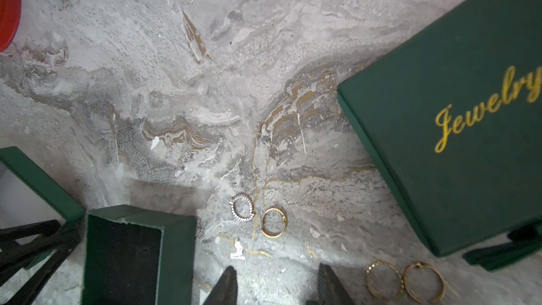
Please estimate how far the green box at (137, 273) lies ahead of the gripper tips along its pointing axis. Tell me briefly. Still 49 mm.
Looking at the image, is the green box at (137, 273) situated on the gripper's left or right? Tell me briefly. Going by the photo, left.
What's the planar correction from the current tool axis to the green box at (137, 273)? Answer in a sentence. Move the gripper 117 mm to the left and 66 mm down.
